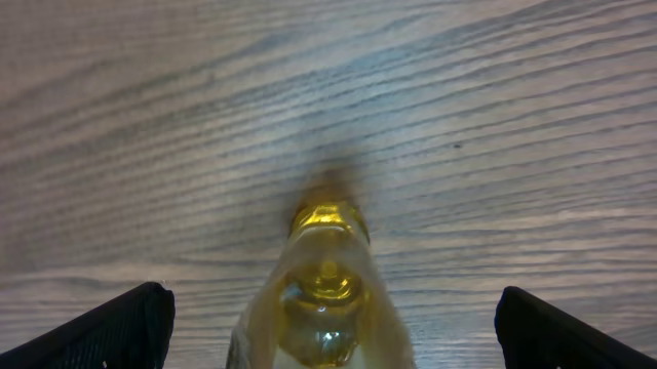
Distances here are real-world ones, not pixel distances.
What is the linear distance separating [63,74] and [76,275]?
12.0 cm

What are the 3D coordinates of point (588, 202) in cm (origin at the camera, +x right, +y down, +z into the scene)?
(14.9, 1.0, 18.9)

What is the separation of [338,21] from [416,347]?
0.20 metres

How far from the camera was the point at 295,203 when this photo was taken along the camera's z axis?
19.4 cm

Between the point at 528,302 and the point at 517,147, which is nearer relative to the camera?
the point at 528,302

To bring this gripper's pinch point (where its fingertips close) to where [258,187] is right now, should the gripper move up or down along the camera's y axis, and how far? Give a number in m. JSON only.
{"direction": "up", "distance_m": 0.033}

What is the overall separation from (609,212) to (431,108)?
0.391 feet

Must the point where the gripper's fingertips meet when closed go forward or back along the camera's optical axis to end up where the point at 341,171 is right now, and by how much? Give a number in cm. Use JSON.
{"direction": "forward", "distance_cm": 9.7}

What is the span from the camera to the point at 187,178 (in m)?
0.20

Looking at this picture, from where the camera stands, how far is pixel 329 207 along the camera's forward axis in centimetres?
19.3

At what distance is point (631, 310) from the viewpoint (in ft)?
0.64

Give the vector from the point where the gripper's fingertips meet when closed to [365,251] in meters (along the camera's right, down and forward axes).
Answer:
(0.020, 0.001, 0.081)

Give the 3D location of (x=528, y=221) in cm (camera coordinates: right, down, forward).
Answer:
(11.5, 2.1, 19.1)

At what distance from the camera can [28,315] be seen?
0.672 feet

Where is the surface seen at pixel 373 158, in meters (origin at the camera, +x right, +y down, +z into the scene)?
(0.025, -0.015, 0.191)

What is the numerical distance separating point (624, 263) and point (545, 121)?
0.10 metres

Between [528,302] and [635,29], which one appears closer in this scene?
[528,302]

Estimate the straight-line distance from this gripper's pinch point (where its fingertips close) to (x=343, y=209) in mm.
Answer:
100

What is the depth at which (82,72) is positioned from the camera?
191 mm

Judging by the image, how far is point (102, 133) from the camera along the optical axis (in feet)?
0.64

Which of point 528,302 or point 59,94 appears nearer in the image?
point 528,302

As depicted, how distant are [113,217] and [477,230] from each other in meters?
0.21

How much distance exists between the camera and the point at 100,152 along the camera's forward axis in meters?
0.20

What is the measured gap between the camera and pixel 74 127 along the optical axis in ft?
0.64
